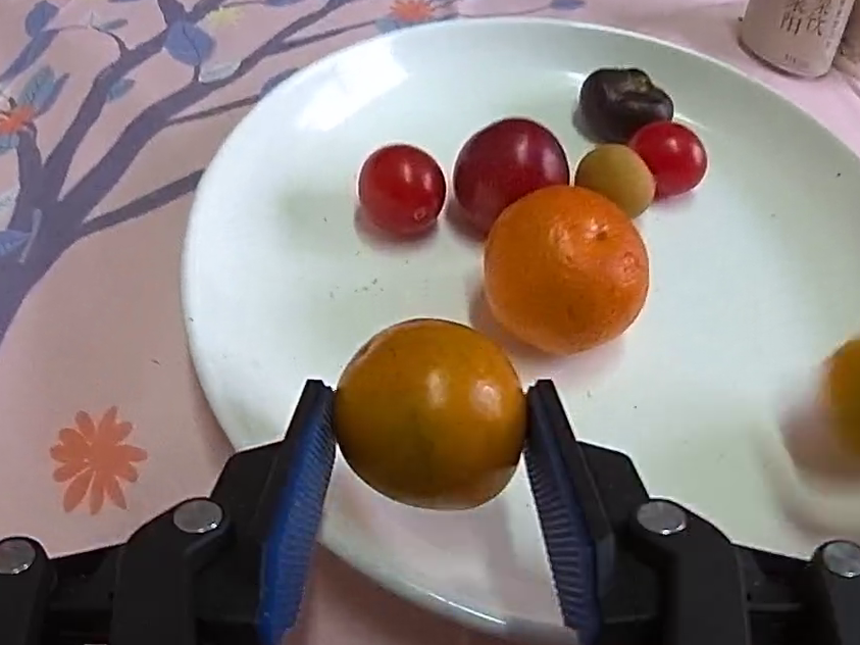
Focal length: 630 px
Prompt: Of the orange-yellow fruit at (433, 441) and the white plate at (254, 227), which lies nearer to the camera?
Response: orange-yellow fruit

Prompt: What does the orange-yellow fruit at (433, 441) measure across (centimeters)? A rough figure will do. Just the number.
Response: 3

